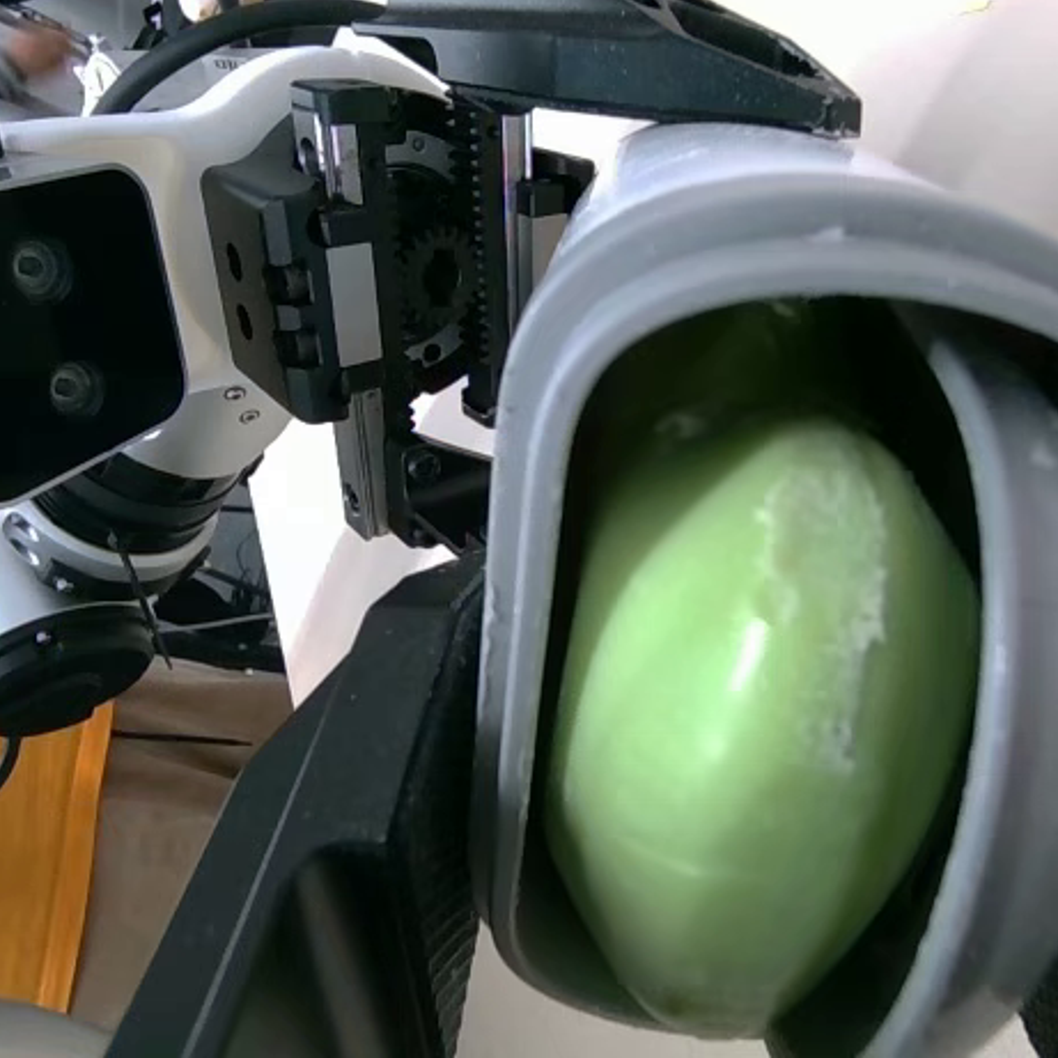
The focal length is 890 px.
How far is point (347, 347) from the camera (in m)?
0.144
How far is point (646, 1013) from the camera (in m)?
0.070
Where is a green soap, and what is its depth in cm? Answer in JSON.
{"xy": [767, 680], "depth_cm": 5.4}
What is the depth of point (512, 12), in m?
0.119
